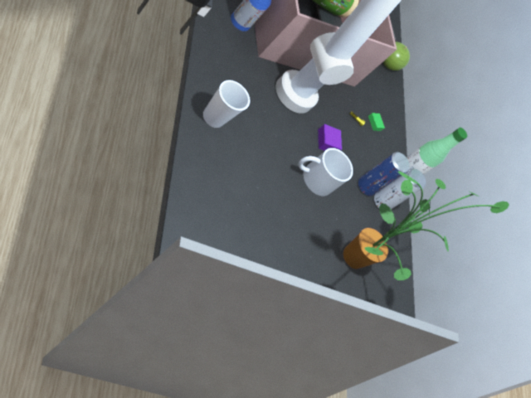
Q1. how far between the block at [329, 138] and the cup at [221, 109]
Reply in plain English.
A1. Best guess: 33 cm.

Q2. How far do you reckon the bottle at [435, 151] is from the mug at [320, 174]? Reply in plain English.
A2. Close to 30 cm.

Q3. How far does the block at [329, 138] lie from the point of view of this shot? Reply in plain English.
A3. 186 cm from the camera.

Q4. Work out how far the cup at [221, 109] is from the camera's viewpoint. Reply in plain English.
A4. The cup at [221, 109] sits about 165 cm away.

